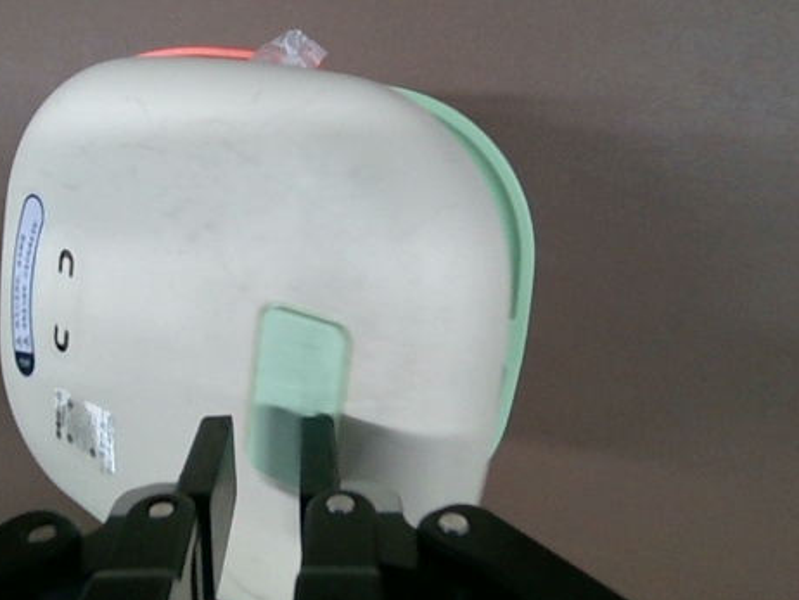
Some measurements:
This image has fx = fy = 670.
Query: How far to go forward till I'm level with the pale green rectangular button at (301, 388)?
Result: About 0.7 centimeters.
